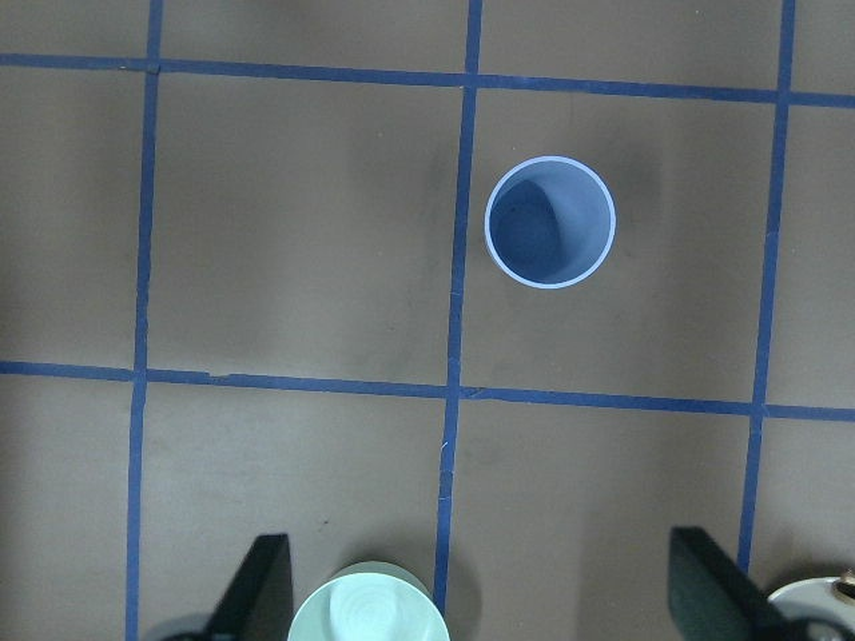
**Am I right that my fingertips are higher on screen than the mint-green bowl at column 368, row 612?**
Yes.

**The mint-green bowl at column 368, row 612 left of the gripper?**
Yes.

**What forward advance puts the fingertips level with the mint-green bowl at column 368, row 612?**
31.0 centimeters.

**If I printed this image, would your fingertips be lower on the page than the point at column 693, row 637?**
No.

